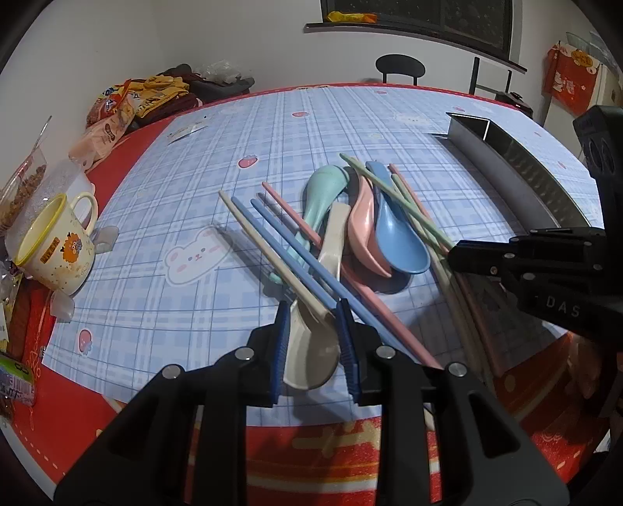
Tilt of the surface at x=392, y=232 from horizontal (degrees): 10
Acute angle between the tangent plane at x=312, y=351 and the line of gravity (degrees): 83
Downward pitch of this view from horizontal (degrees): 53
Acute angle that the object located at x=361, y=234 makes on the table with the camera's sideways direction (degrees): 90
